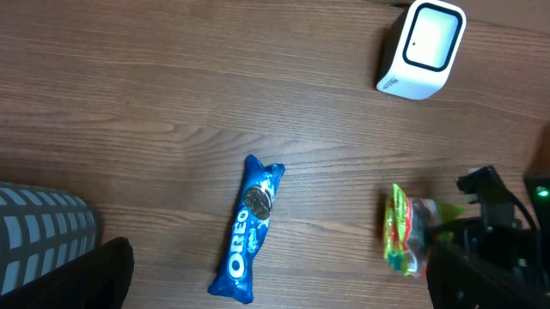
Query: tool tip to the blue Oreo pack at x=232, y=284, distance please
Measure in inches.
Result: 11.8
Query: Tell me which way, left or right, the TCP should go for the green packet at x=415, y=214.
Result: right
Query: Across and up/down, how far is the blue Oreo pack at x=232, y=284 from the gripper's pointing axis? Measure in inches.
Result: 2.2 to the left; 9.3 down
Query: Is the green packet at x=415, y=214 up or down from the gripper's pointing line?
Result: down
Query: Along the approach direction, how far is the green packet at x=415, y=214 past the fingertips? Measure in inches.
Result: 9.6
